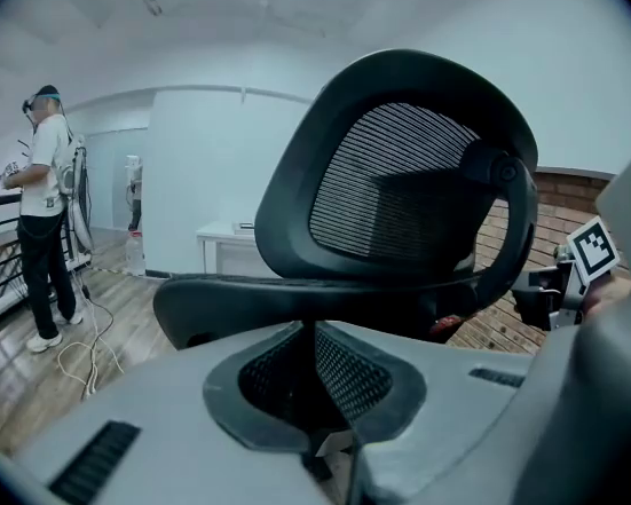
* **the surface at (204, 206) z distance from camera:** 162.4 cm
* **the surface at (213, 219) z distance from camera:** 169.6 cm
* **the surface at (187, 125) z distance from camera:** 127.1 cm
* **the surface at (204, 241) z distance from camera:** 118.9 cm
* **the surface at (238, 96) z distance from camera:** 130.5 cm
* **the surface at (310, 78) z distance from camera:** 137.3 cm
